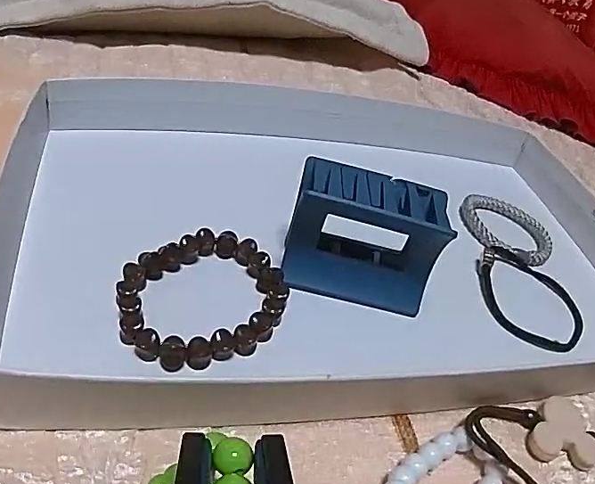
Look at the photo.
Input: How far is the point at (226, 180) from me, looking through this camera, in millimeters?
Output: 287mm from the camera.
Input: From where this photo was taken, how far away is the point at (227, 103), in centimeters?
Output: Around 32.0cm.
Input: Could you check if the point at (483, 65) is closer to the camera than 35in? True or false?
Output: true
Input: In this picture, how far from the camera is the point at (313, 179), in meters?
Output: Maybe 0.214m.
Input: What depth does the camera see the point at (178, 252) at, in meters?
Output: Roughly 0.223m.
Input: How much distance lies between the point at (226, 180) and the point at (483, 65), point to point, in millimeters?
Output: It comes to 379mm.
